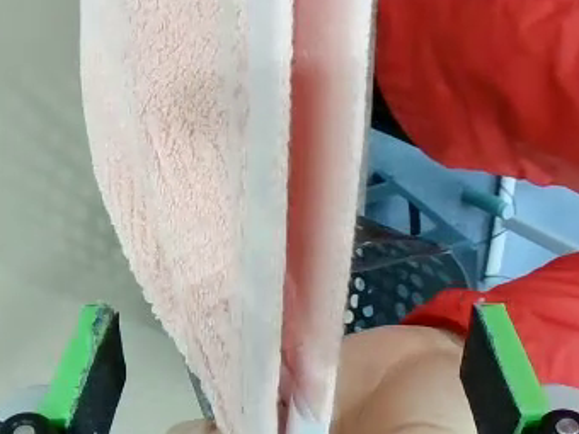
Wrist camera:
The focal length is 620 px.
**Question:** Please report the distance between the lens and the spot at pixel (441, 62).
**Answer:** 57.5cm.

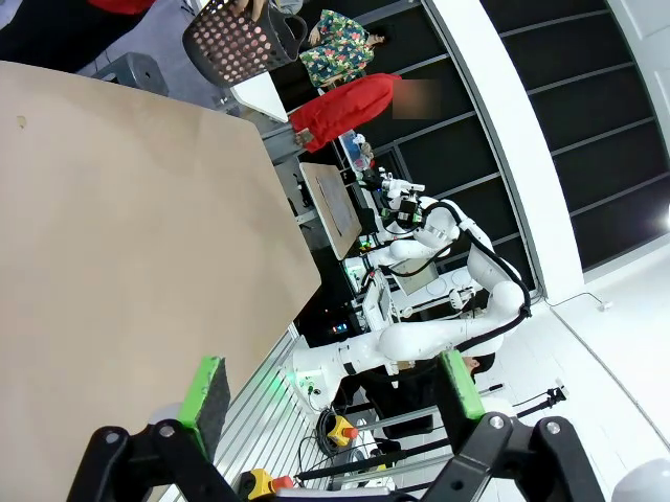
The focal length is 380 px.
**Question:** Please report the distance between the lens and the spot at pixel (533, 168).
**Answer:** 420.3cm.

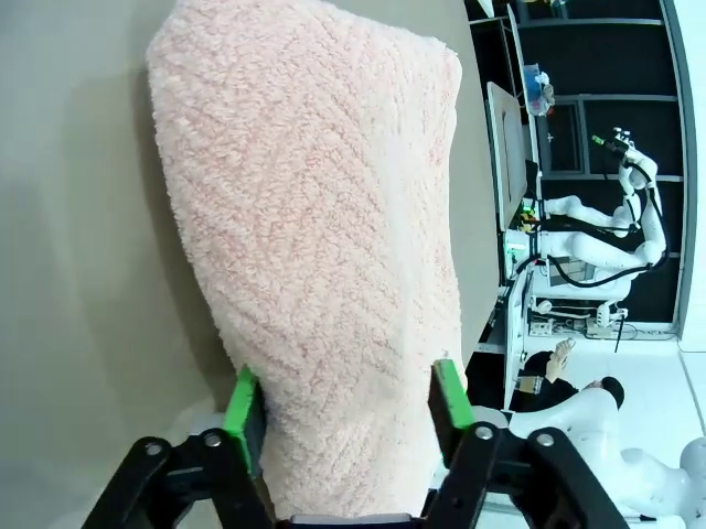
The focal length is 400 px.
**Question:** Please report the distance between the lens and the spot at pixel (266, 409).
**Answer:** 13.4cm.

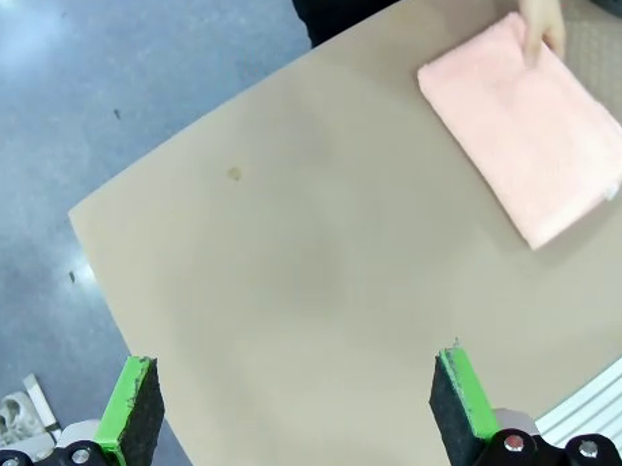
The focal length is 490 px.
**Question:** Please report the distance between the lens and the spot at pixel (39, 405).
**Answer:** 156.9cm.

